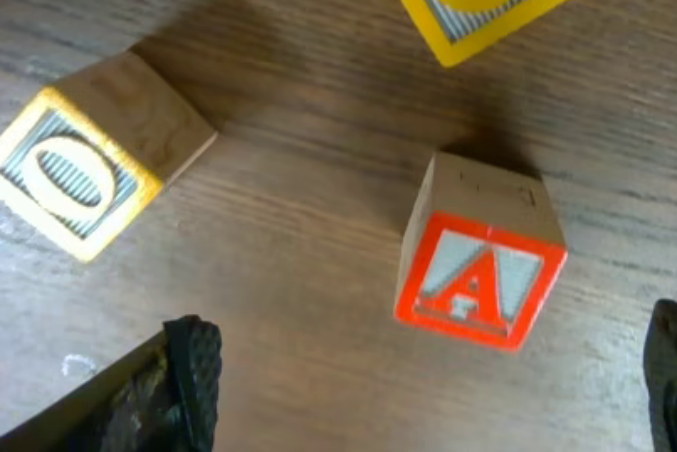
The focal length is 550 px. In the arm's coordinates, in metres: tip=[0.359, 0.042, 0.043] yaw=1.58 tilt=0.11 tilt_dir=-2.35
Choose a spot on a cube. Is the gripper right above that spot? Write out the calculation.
Cube: at (482, 241)
Spot straight below the gripper: (417, 270)
Gap right in the image ~ 0.013 m
Gap up in the image ~ 0.008 m
Image right, in the arm's axes = (cos(yaw), sin(yaw)) = (cos(1.58), sin(1.58)) = (-0.009, 1.000)
Image up, in the arm's axes = (-sin(yaw), cos(yaw)) = (-1.000, -0.009)
Move = gap right * image right + gap up * image up = 0.013 * (-0.009, 1.000) + 0.008 * (-1.000, -0.009) = (-0.008, 0.013) m
Target = tip + move = (0.359, 0.042) + (-0.008, 0.013) = (0.351, 0.055) m
Distance to move = sqrt((-0.008)**2 + 0.013**2) = 0.015 m
Lined up (within 0.02 m)? 0.015 < 0.02, so yes
